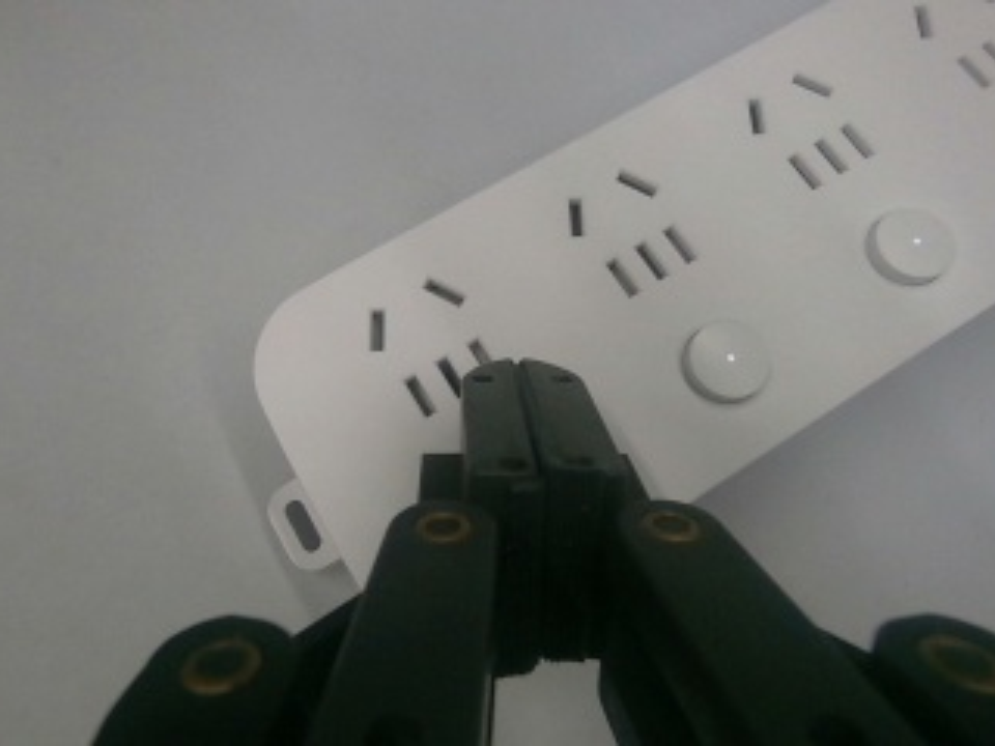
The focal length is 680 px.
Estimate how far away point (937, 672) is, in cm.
5.1
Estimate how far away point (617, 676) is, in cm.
7.1
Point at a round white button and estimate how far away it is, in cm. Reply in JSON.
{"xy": [726, 359], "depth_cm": 11.6}
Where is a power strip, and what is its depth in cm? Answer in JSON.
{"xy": [744, 247], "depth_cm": 12.3}
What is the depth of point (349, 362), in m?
0.118
